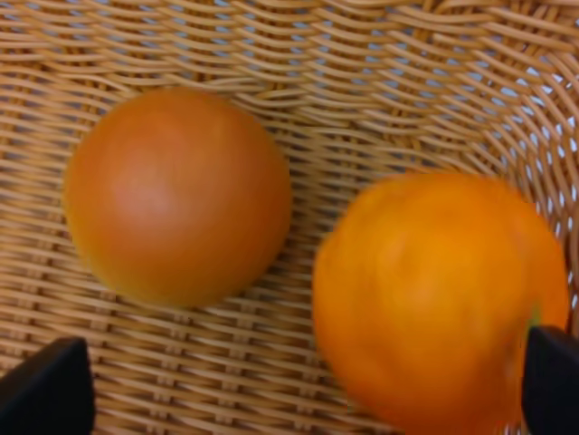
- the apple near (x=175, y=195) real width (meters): 0.071
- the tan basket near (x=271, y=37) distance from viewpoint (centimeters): 19.0
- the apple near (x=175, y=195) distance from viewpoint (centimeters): 15.3
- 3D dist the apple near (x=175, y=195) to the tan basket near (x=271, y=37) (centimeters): 7.2
